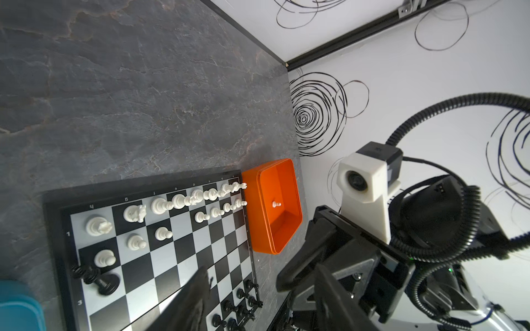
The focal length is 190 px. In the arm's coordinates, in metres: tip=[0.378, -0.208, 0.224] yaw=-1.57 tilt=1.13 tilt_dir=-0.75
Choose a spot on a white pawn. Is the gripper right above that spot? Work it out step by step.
White pawn: pixel (105, 259)
Spot straight below the gripper: (109, 247)
Gap right in the picture ≈ -0.005 m
Gap up in the picture ≈ -0.010 m
Picture right, in the arm's axes = (cos(yaw), sin(yaw)) = (cos(-1.57), sin(-1.57)) = (0.001, -1.000)
Picture up, in the arm's axes = (-sin(yaw), cos(yaw)) = (1.000, 0.001)
Move = gap right * picture right + gap up * picture up = -0.005 * (0.001, -1.000) + (-0.010) * (1.000, 0.001) = (-0.010, 0.005) m
Goal = tip + move = (0.378, -0.208) + (-0.010, 0.005) = (0.368, -0.203) m
Distance to move = sqrt((-0.010)^2 + 0.005^2) = 0.011 m
Lined up (within 0.02 m)? 0.011 < 0.02, so yes
